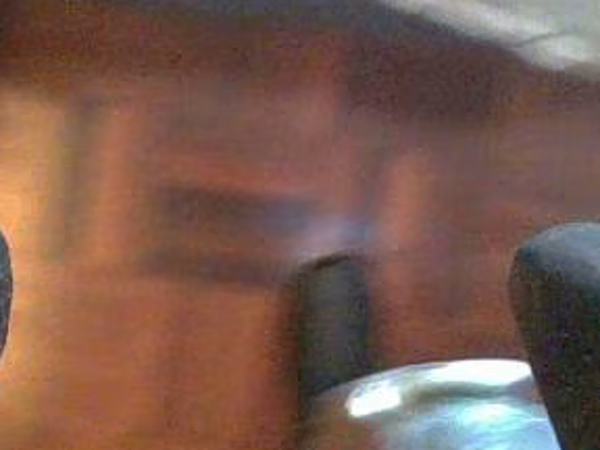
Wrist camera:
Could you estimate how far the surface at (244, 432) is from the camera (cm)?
64.0 centimeters

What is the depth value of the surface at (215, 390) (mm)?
640 millimeters

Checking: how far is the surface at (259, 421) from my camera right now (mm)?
642 millimeters

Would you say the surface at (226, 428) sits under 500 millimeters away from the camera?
nope

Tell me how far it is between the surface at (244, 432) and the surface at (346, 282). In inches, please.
5.5 inches

